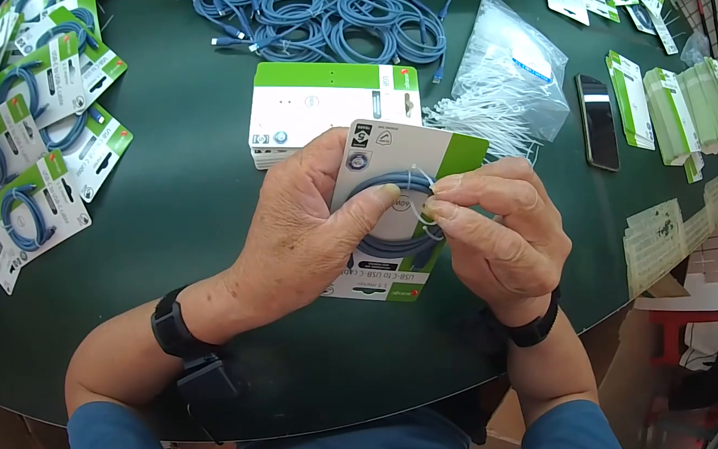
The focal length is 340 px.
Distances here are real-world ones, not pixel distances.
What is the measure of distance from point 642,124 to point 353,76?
545 mm

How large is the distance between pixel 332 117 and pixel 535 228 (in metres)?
0.229

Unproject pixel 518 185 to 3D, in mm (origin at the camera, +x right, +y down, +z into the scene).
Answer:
(90, -20, 174)

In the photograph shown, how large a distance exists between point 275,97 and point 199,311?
225 mm

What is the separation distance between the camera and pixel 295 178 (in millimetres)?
192

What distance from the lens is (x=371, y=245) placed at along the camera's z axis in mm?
260

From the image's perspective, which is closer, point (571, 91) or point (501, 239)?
point (501, 239)

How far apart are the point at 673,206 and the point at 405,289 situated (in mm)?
582

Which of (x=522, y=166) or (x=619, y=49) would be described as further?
(x=619, y=49)

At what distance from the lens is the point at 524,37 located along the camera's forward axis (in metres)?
0.386

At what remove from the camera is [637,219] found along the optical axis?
414 mm

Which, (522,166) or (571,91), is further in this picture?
(571,91)

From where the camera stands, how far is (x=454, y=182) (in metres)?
0.187

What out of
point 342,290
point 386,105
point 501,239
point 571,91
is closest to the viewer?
point 501,239

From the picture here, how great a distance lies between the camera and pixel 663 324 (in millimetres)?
1170

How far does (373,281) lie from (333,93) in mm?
194

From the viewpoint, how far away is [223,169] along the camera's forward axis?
0.322m

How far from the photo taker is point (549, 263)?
0.179m

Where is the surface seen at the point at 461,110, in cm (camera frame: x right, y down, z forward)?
(12.1, -13.3, 36.6)

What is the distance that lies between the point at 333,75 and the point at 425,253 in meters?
0.211

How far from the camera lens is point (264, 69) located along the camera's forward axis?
1.057 feet

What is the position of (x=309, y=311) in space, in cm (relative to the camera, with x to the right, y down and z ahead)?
(-4.9, 8.6, 32.0)

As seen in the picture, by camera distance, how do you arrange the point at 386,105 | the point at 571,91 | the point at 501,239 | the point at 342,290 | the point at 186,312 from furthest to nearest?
the point at 571,91
the point at 386,105
the point at 342,290
the point at 186,312
the point at 501,239
